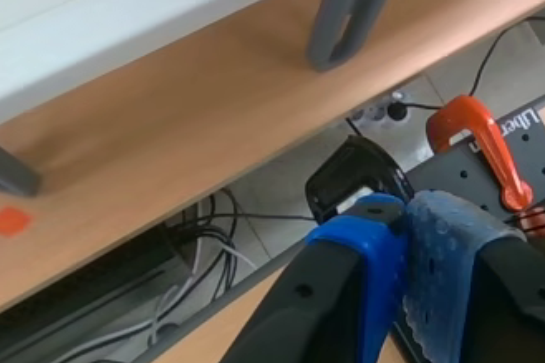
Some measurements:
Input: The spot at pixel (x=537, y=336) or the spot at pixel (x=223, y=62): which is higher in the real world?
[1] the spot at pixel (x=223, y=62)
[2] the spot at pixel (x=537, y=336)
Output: [2]
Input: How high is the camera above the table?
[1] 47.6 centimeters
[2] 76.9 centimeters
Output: [1]
